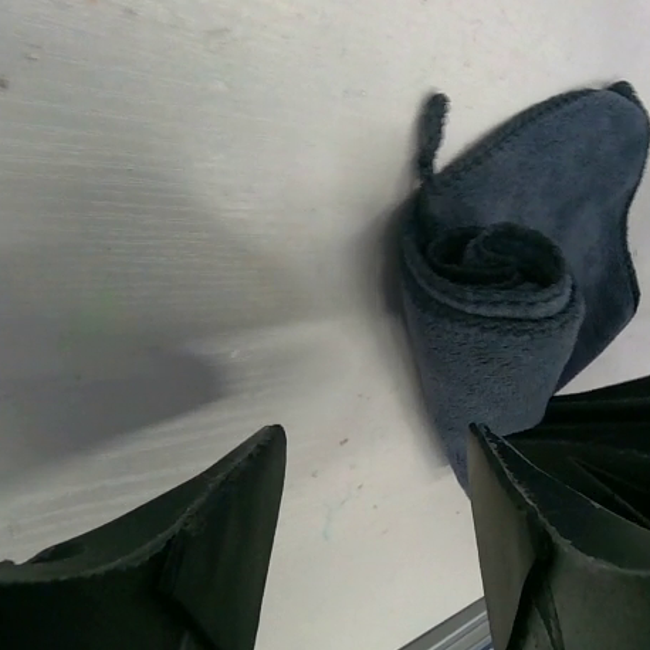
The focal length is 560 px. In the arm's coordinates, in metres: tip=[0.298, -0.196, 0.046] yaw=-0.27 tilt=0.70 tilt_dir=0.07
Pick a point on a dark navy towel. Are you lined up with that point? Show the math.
Dark navy towel: at (520, 285)
Where the gripper would land, going straight down: (306, 363)
Gap right in the picture ≈ 0.053 m
Gap up in the picture ≈ 0.025 m
Picture right, in the arm's axes = (cos(yaw), sin(yaw)) = (cos(-0.27), sin(-0.27)) = (0.964, -0.267)
Picture up, in the arm's axes = (-sin(yaw), cos(yaw)) = (0.267, 0.964)
Move = gap right · picture right + gap up · picture up = 0.053 · (0.964, -0.267) + 0.025 · (0.267, 0.964) = (0.058, 0.010) m
Target = tip + move = (0.298, -0.196) + (0.058, 0.010) = (0.356, -0.186) m
Length of the move = √(0.058² + 0.010²) = 0.059 m
Lined up (within 0.02 m)? 0.059 ≥ 0.02, so no
